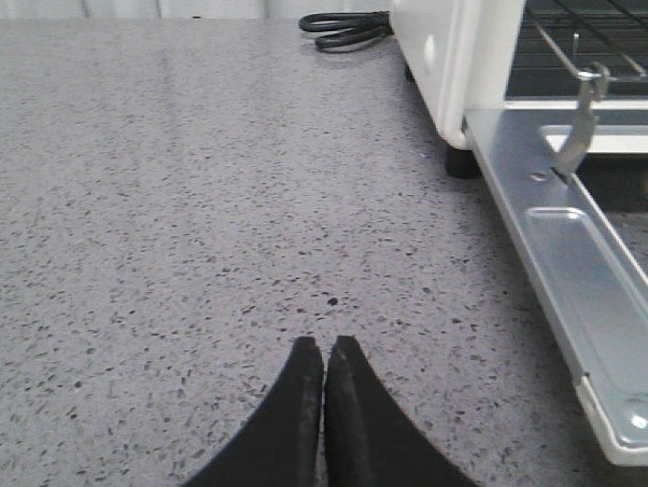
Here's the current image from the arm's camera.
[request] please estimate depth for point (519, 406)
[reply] 16.1 centimeters
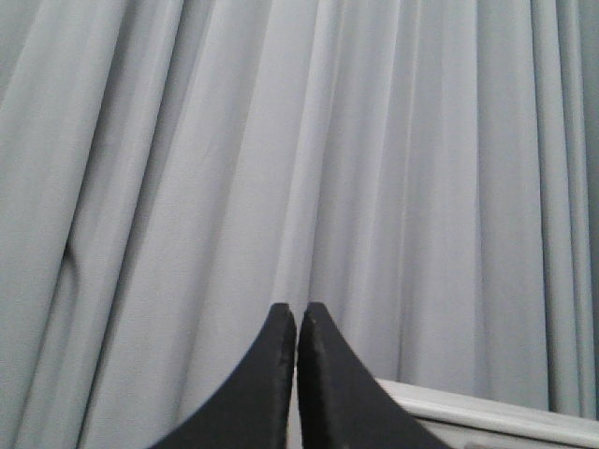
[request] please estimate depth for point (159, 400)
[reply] 59.0 centimeters
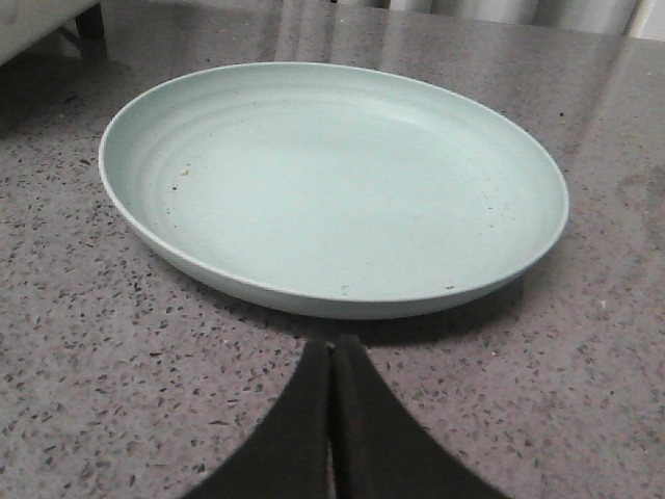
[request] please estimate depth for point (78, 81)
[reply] 32.9 centimeters
